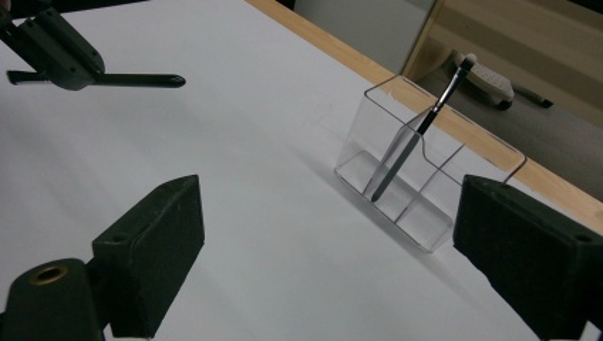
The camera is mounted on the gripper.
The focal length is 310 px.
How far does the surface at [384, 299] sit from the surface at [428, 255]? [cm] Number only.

6.7

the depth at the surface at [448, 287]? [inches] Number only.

10.5

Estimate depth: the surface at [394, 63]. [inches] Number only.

59.3

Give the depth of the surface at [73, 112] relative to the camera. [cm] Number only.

31.6

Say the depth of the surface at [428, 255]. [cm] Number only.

28.6

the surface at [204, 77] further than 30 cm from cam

yes

